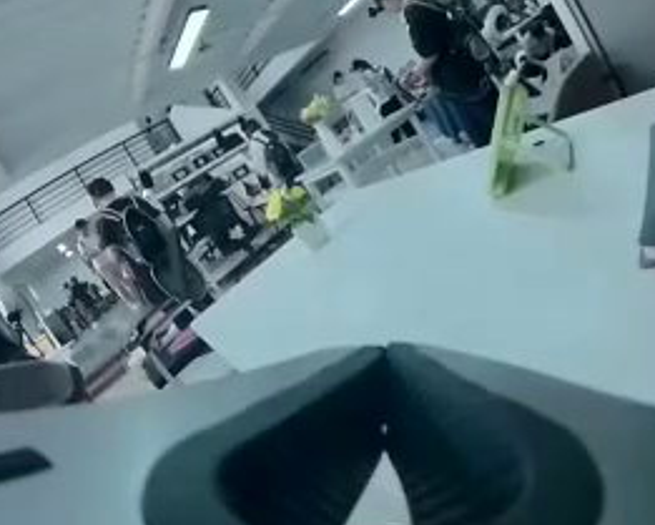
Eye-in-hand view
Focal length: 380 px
Q: What's nearer the camera in this picture, pixel (x=169, y=1) or pixel (x=435, y=259)?
A: That would be pixel (x=435, y=259).
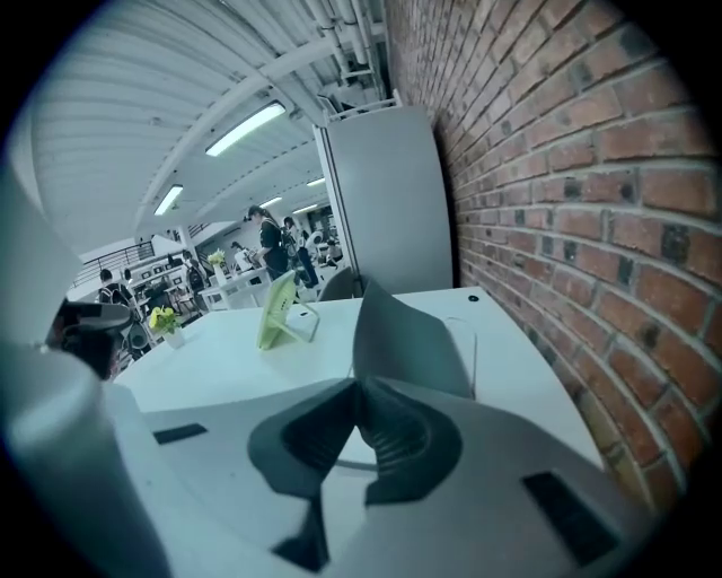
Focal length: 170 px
Q: What's nearer the camera in this picture, pixel (x=239, y=165) or pixel (x=447, y=228)?
A: That would be pixel (x=447, y=228).
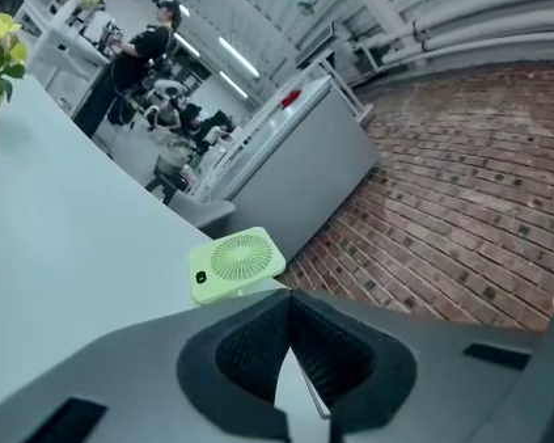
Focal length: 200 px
Q: What's nearer the camera in this picture, pixel (x=456, y=290) or pixel (x=308, y=60)?
A: That would be pixel (x=456, y=290).
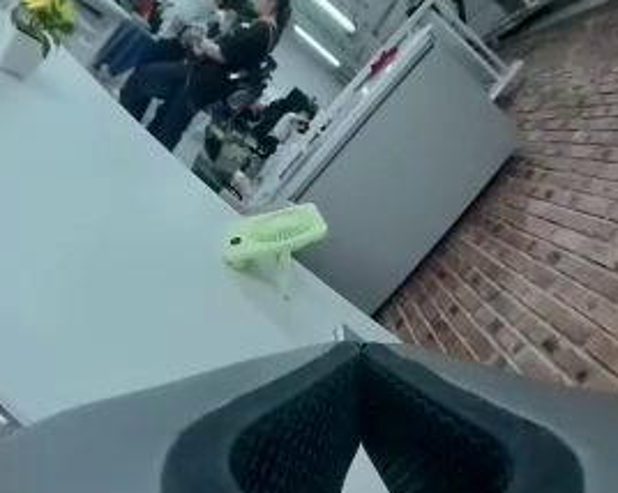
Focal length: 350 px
Q: What's nearer the camera in this picture, pixel (x=374, y=84) or pixel (x=425, y=263)?
A: That would be pixel (x=374, y=84).
